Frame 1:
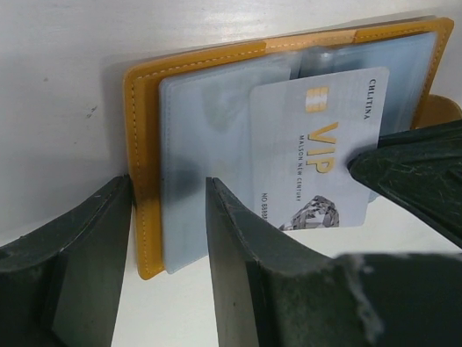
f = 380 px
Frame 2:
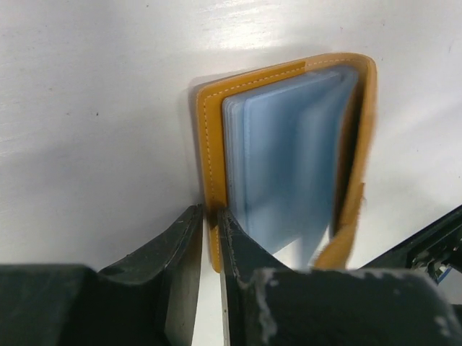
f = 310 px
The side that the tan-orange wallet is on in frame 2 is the right.
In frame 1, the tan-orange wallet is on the left.
